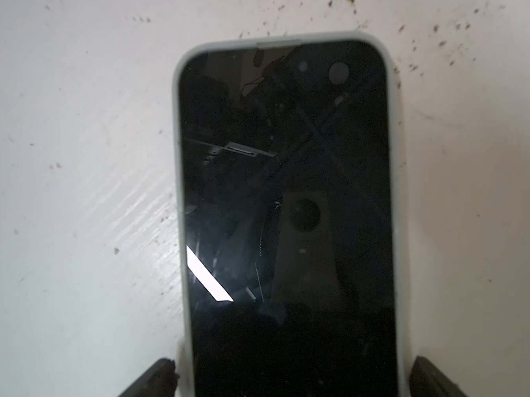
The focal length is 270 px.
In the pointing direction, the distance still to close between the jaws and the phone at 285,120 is 1.4 inches.
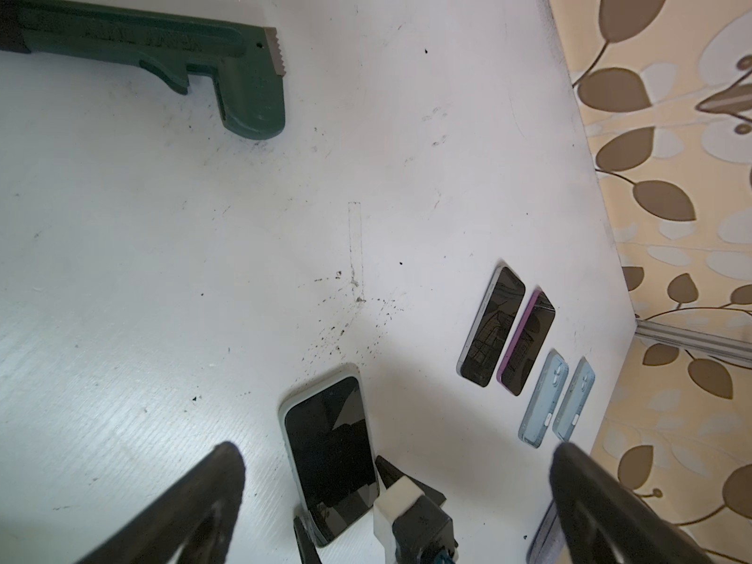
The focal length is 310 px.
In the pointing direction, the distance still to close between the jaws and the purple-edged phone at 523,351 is 12.5 inches.
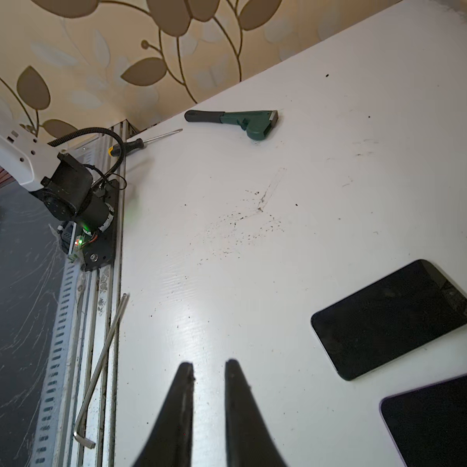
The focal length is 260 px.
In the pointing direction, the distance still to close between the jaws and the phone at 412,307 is 5.9 inches.
